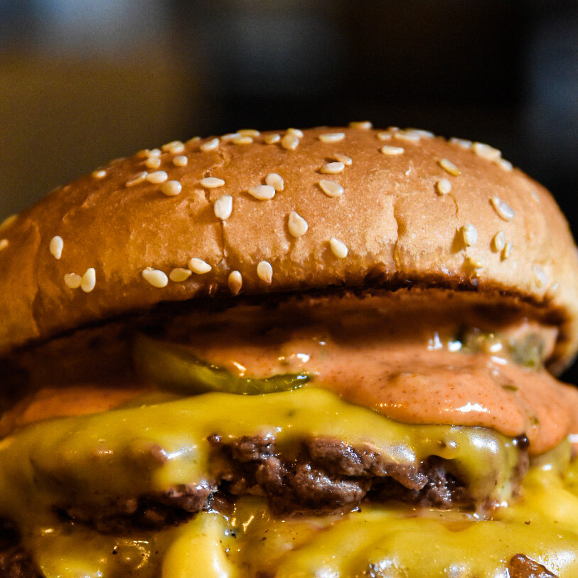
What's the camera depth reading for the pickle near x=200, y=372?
about 20.9 centimeters
